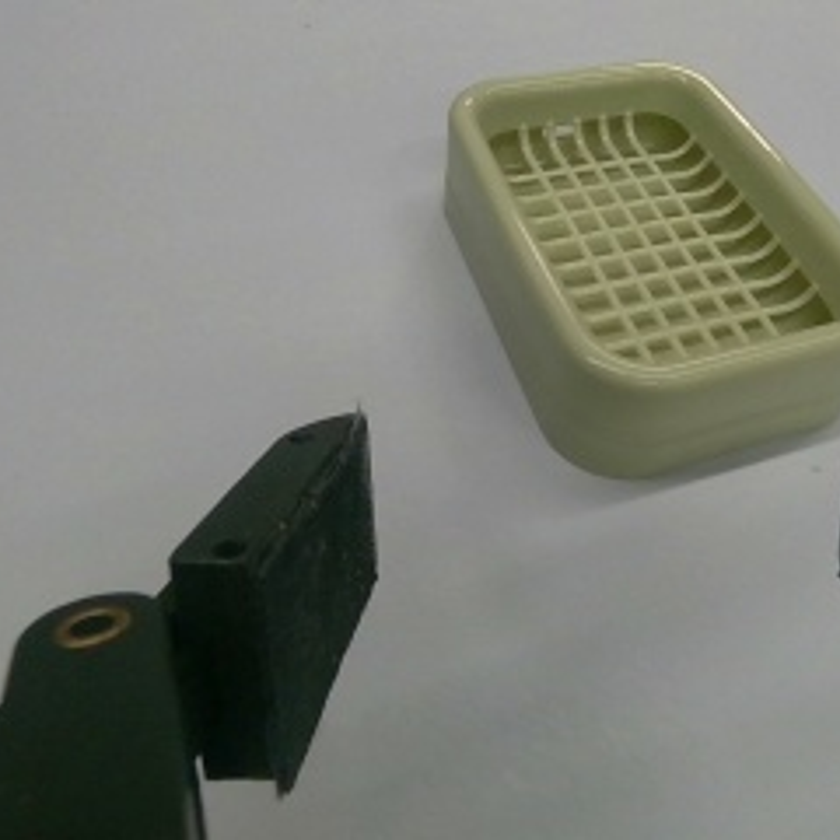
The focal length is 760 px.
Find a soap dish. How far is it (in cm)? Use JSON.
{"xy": [666, 264], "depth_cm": 20.7}
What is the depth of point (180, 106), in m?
0.254
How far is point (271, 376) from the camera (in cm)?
18.8
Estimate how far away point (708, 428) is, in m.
0.173
